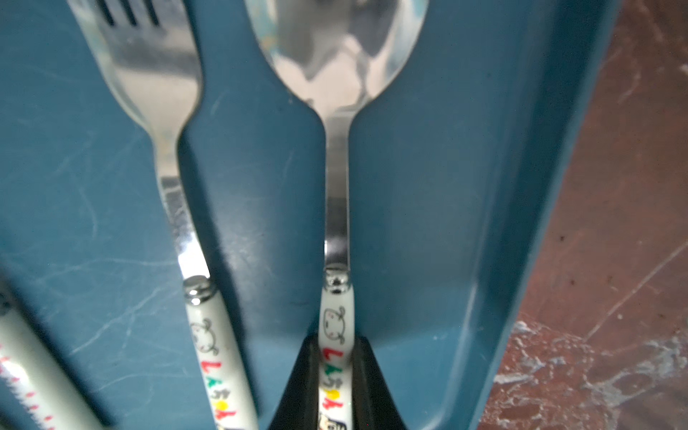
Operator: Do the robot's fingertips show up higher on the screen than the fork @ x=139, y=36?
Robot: No.
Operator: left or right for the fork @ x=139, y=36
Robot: Left.
